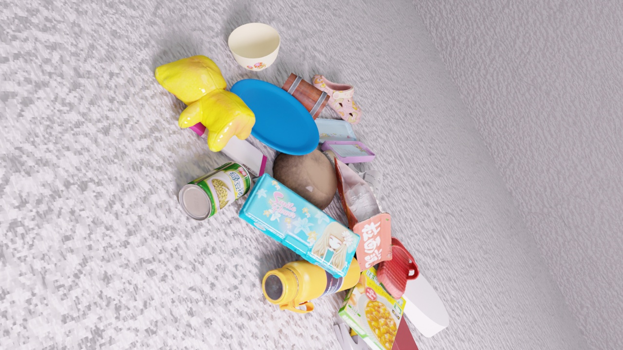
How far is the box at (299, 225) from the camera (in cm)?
84.9
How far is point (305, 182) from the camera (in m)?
0.967
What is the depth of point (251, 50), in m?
1.003
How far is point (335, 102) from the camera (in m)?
1.256
